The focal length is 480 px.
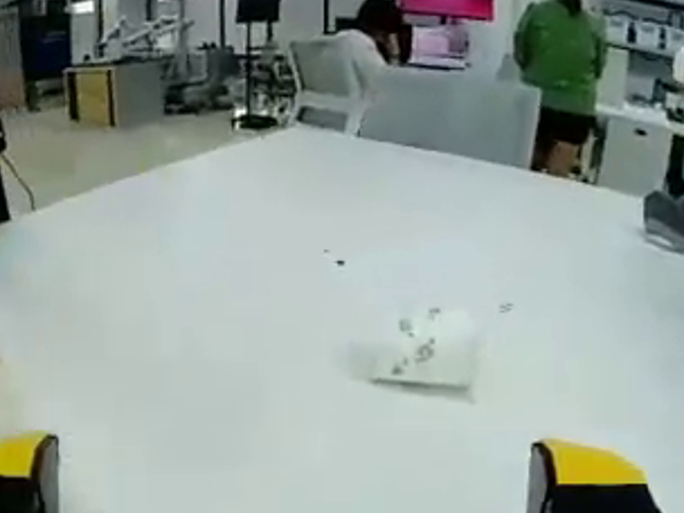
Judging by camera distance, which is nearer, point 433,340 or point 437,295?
point 433,340

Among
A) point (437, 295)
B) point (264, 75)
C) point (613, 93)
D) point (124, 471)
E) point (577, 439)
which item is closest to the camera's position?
point (124, 471)

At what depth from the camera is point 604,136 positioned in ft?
7.571

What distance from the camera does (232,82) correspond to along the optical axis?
5.517 metres

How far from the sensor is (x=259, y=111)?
5191 mm

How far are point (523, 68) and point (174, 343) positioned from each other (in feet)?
7.673

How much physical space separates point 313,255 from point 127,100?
194.01 inches

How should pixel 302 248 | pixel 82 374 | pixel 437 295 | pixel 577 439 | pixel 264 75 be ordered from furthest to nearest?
pixel 264 75, pixel 302 248, pixel 437 295, pixel 82 374, pixel 577 439

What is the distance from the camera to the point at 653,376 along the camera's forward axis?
1.247 ft

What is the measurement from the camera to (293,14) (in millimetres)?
5514

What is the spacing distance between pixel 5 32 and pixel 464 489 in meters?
6.785

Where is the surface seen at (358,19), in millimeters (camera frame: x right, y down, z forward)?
(111, -1234, 2257)

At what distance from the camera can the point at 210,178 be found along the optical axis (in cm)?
84.1

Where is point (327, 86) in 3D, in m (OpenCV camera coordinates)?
(-0.063, -0.841, 2.246)

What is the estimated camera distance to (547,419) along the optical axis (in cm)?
34.2

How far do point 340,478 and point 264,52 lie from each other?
5.724 meters

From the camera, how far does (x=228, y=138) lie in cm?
435.7

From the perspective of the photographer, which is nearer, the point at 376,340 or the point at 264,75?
the point at 376,340

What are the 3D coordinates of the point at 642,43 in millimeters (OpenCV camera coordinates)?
(3124, -2042, 3746)

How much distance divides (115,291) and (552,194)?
2.550 ft

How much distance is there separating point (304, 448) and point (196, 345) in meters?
0.153

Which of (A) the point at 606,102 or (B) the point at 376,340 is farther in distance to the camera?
(A) the point at 606,102

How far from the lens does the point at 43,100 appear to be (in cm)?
514.7
